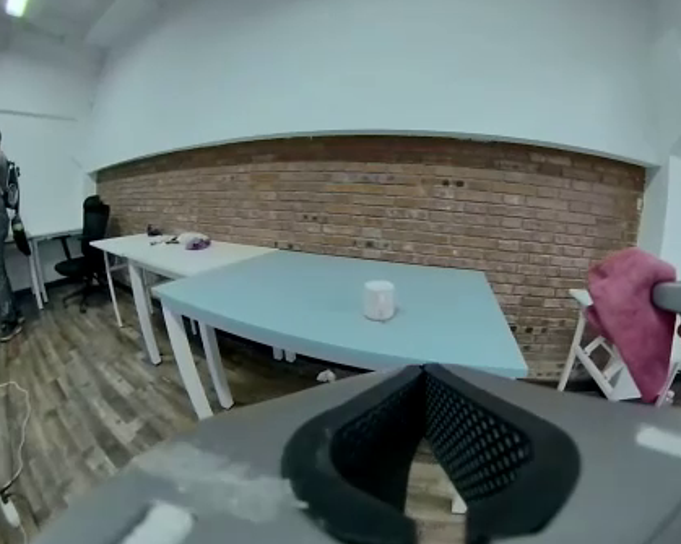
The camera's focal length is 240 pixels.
What's the depth to the mug seen at [377, 299]? I need it in mm.
Roughly 638 millimeters
Is it the case that the point at [389, 158] is closer to the camera than the point at [446, 315]? Write 1 for yes and 0 for no.
0
Need depth of the point at [555, 229] from the camera. I need it in mm.
Roughly 877 millimeters
Estimate the distance from the camera to the point at [574, 250]. I need it in mm.
Roughly 853 millimeters
Find the depth of the point at [290, 114]. I need it in mm.
Roughly 1181 millimeters
Judging from the image, how far is the point at [574, 250] from the mug seen at [377, 299]? I need it in mm.
Roughly 1073 millimeters
